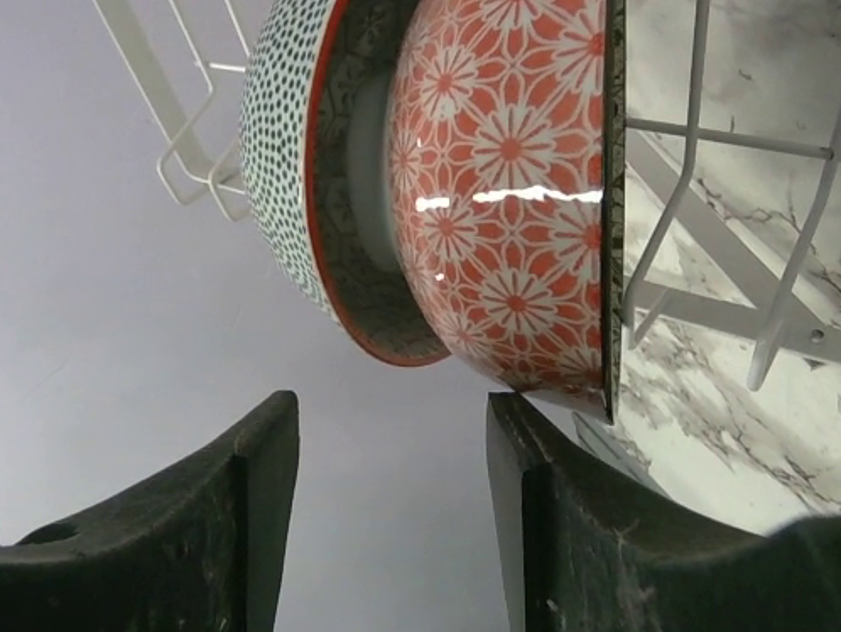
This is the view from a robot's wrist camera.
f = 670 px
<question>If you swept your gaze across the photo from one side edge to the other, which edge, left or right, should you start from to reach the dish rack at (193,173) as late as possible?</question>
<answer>Right.</answer>
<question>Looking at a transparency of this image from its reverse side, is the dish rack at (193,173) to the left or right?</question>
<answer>Right.</answer>
